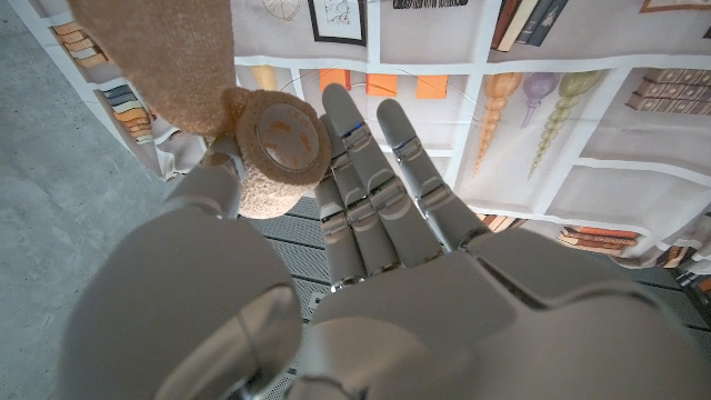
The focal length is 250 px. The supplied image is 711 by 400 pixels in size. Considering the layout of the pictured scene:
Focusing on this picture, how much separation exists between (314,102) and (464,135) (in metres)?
0.33

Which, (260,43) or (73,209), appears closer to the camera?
(260,43)

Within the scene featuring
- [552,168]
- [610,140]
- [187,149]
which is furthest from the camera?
[187,149]

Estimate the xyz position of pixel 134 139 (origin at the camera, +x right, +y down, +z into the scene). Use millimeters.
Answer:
(-701, -200, 806)

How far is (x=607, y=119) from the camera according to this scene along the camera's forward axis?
434 millimetres

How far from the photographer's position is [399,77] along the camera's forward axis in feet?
1.57

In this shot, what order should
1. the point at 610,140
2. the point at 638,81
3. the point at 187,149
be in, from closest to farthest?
the point at 638,81
the point at 610,140
the point at 187,149

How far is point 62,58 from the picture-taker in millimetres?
661

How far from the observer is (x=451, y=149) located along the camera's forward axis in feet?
1.79

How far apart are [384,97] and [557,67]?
28.7 cm

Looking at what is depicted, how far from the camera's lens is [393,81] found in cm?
48.7

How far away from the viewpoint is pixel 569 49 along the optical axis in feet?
1.27

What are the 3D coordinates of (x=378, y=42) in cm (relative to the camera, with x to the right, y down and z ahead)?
(5.1, -27.3, 45.0)

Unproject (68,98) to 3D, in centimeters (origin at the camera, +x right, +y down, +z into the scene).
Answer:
(-89.0, -31.3, 78.2)

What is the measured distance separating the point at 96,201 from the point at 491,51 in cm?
126.3

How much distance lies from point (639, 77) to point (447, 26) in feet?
1.00

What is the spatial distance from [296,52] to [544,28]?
42.2 centimetres

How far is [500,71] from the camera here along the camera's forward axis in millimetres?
430

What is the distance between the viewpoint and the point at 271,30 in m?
0.47

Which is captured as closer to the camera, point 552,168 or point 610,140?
point 610,140

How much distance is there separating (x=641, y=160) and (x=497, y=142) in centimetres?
24.9

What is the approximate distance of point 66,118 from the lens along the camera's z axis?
78.2 cm

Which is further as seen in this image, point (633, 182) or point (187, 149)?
point (187, 149)
